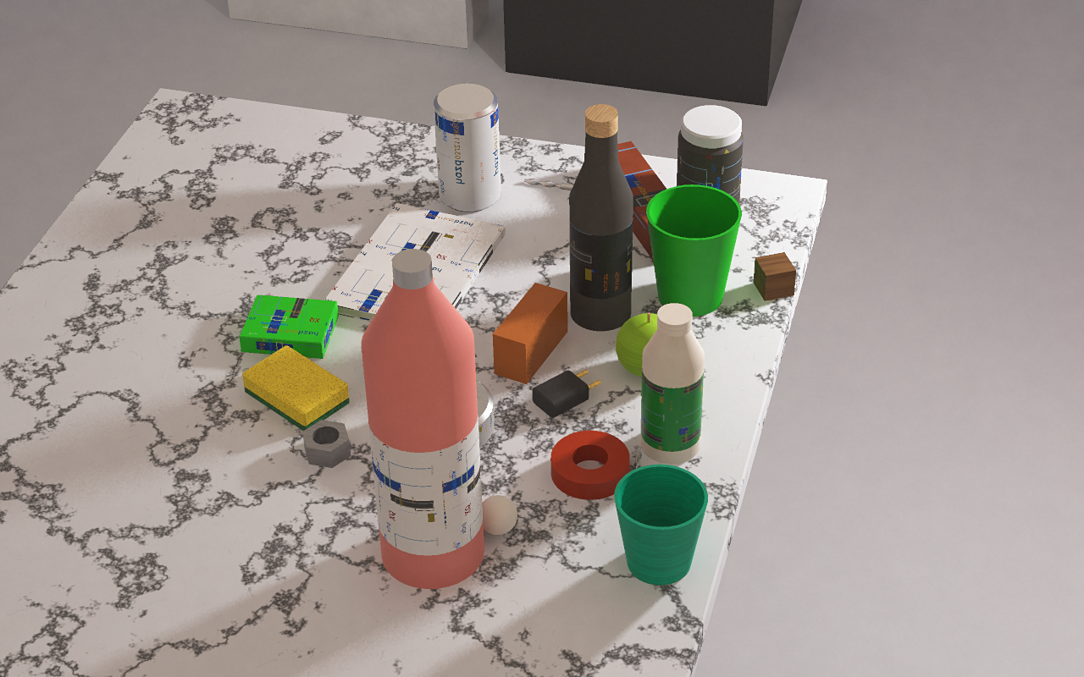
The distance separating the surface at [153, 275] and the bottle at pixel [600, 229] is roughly 0.48 meters.
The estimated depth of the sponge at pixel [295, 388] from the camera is 1.80 meters.
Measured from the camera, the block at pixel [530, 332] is 1.81 meters away.
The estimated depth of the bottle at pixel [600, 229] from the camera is 1.82 meters.
